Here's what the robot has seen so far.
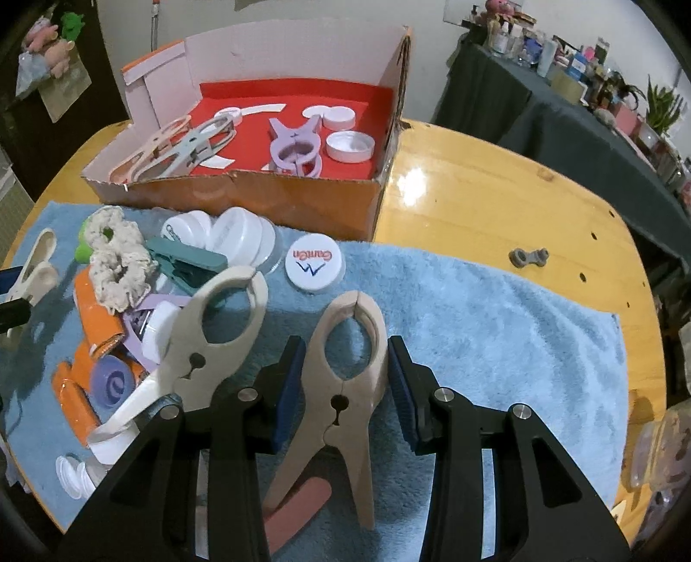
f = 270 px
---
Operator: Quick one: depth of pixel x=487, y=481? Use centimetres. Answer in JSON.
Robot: {"answer_cm": 9.1}
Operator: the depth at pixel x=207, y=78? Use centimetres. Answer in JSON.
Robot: {"answer_cm": 24.2}
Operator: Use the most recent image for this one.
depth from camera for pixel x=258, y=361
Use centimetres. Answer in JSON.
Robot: {"answer_cm": 12.3}
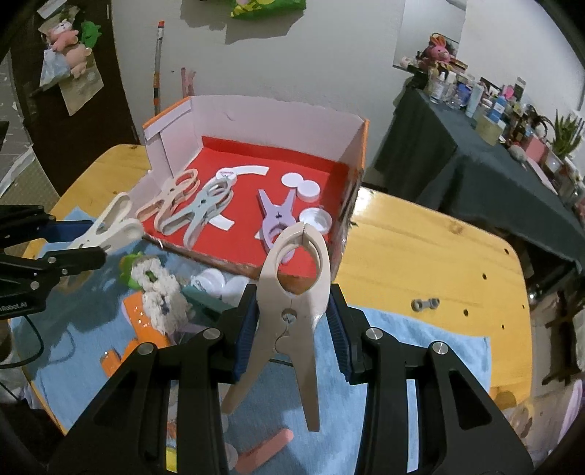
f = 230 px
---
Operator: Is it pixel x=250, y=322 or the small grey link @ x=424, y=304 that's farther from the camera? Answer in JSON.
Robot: {"answer": "small grey link @ x=424, y=304"}
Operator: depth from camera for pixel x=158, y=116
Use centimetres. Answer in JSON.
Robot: {"answer_cm": 24.3}
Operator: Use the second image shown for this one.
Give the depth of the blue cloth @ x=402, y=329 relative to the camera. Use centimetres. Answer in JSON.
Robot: {"answer_cm": 20.0}
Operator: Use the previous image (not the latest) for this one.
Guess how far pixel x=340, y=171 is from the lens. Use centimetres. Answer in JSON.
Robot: {"answer_cm": 18.9}
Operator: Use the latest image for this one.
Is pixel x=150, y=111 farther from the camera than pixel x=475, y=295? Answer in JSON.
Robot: {"answer": true}
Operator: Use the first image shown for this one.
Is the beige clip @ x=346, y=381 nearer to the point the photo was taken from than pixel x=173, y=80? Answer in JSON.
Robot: {"answer": true}
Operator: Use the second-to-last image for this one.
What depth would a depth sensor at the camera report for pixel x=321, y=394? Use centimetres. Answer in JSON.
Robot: {"answer_cm": 10.0}
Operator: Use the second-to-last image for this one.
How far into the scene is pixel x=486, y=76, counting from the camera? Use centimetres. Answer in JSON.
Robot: {"answer_cm": 50.2}
